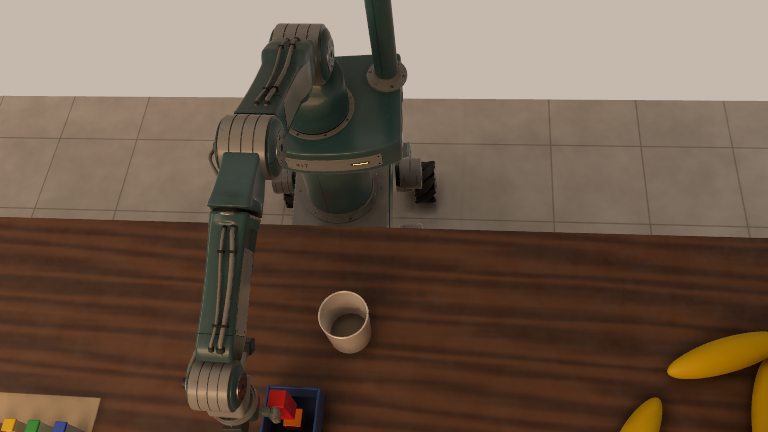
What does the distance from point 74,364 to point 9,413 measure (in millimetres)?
138

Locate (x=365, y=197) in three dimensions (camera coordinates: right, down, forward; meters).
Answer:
(-0.048, -0.048, 1.807)

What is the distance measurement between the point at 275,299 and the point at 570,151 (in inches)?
54.65

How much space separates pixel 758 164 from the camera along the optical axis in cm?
231.4

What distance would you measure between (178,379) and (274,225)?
35.8cm

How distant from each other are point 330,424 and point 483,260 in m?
0.427

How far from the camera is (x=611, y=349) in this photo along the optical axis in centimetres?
127.1

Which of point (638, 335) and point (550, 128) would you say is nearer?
point (638, 335)

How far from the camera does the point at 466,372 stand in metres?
1.273

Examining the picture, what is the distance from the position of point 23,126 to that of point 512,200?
1854 mm

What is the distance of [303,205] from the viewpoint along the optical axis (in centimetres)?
185.2

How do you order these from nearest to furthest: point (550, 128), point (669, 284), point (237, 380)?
point (237, 380) → point (669, 284) → point (550, 128)

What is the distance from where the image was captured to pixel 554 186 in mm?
2341

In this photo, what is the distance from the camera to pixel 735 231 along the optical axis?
7.236 feet

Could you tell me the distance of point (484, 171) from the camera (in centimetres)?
239.3

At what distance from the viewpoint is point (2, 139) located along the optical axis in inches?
104.20

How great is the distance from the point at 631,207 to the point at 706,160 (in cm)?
32.0

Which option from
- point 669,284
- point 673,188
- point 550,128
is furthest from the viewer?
point 550,128

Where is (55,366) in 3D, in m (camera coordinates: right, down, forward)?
(-0.632, 0.290, 1.348)

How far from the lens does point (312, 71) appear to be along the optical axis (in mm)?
1296

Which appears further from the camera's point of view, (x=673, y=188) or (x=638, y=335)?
(x=673, y=188)

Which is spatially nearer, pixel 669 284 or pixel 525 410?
pixel 525 410

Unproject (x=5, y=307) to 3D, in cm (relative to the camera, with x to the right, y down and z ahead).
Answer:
(-76.7, 18.5, 142.0)
